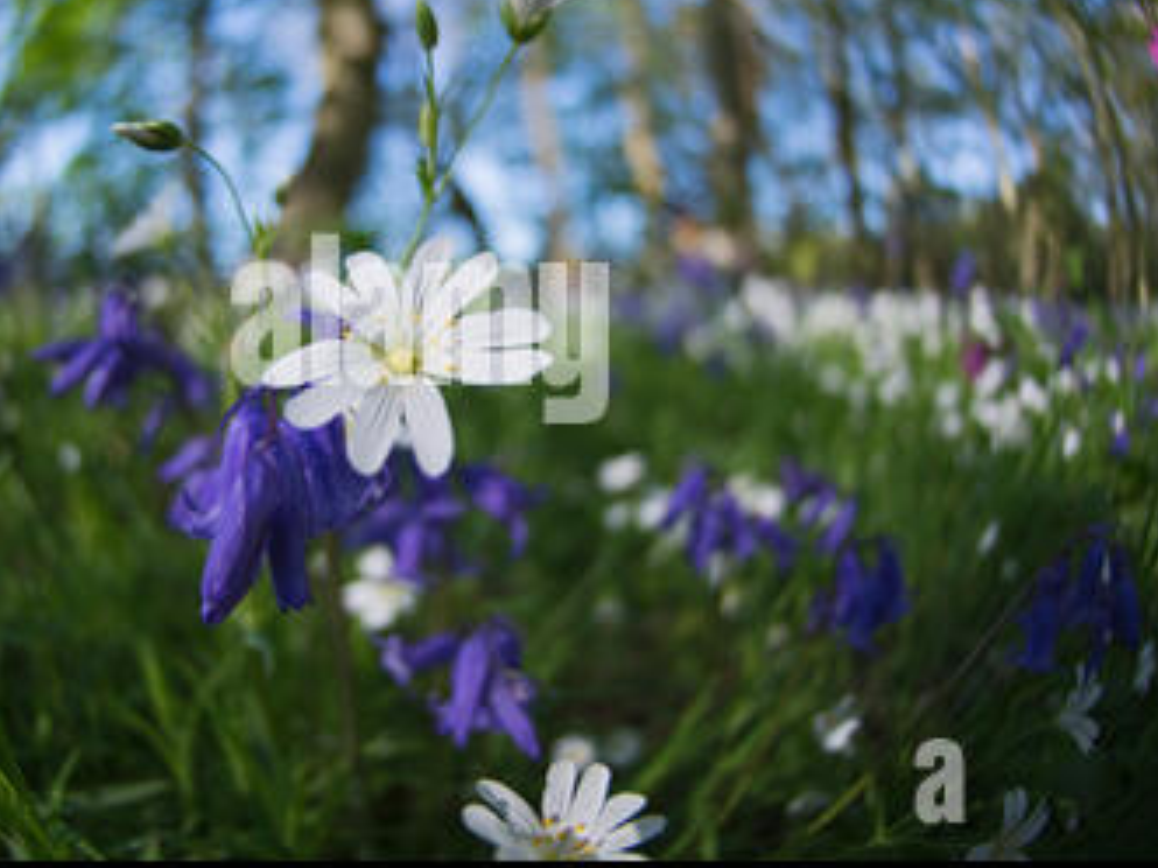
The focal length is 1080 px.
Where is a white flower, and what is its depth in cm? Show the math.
Location: (404, 351)
Edge pixels: (285, 407), (530, 309)
Span in the image = sqrt((530 - 285)^2 + (407 - 309)^2) = 264 px
Physical span ≈ 2.4 cm
Depth = focal length * physical span / span in the image = 1080 * 2.4 / 264 = 9.8 cm
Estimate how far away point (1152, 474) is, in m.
0.117
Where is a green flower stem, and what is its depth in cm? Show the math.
Location: (456, 148)
Edge pixels: (404, 264), (516, 43)
Span in the image = sqrt((516 - 404)^2 + (264 - 43)^2) = 248 px
Physical span ≈ 2.4 cm
Depth = focal length * physical span / span in the image = 1080 * 2.4 / 248 = 10.5 cm
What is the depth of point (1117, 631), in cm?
11.4
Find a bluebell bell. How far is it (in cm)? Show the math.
Location: (264, 502)
Edge pixels: (204, 617), (334, 421)
Span in the image = sqrt((334 - 204)^2 + (617 - 421)^2) = 235 px
Physical span ≈ 2.2 cm
Depth = focal length * physical span / span in the image = 1080 * 2.2 / 235 = 10.1 cm
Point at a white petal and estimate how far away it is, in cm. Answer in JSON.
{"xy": [502, 365], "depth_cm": 9.4}
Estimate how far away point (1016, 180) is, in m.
0.146
